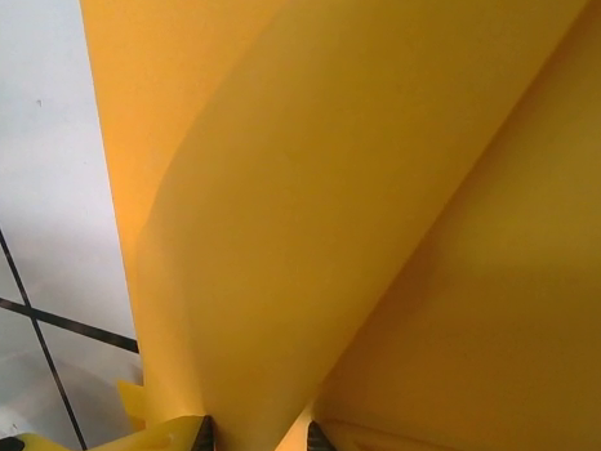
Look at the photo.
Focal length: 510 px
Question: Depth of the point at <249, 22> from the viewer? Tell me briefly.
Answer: The camera depth at the point at <249, 22> is 6.6cm.

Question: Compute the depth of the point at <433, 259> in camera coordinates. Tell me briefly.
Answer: The point at <433, 259> lies at roughly 6.5cm from the camera.

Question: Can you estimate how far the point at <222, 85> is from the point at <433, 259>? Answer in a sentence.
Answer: The distance of the point at <433, 259> from the point at <222, 85> is about 3.6cm.

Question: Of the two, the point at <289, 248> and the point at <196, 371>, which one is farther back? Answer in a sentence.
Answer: Of the point at <289, 248> and the point at <196, 371>, the camera is farther from the point at <196, 371>.

